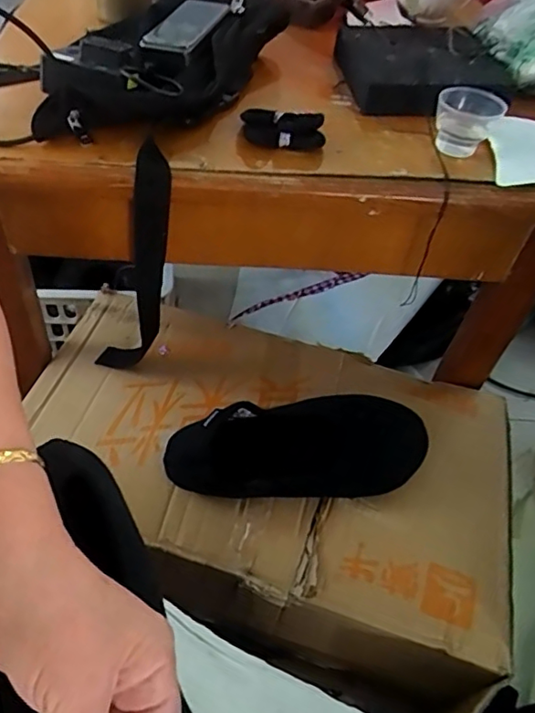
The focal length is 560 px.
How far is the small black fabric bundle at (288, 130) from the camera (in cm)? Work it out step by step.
Opposite edges: (241, 128), (324, 135)
Physical size across the view: about 7.4 cm
Apparent size = sqrt((324 - 241)^2 + (135 - 128)^2) = 83 px
Distance = focal length * physical size / apparent size = 560 * 7.4 / 83 = 49.9 cm
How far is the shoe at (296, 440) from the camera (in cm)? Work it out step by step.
Opposite edges: (166, 446), (429, 446)
Physical size across the view: about 27.2 cm
Apparent size = 429 - 166 = 263 px
Distance = focal length * physical size / apparent size = 560 * 27.2 / 263 = 57.9 cm
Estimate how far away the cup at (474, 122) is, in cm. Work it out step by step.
Opposite edges: (435, 112), (507, 112)
Physical size across the view: about 6.5 cm
Apparent size = 507 - 435 = 72 px
Distance = focal length * physical size / apparent size = 560 * 6.5 / 72 = 50.6 cm
